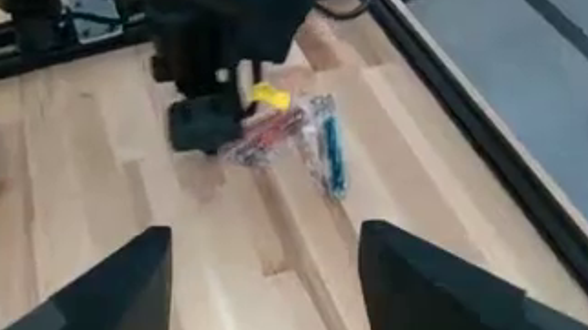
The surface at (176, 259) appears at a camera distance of 19.4 in.
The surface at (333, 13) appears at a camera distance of 27.2 in.
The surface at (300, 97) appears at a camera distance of 24.1 in.
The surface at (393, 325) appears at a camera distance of 3.7 in.
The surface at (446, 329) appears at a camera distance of 3.1 in.
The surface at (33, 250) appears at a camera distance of 19.4 in.
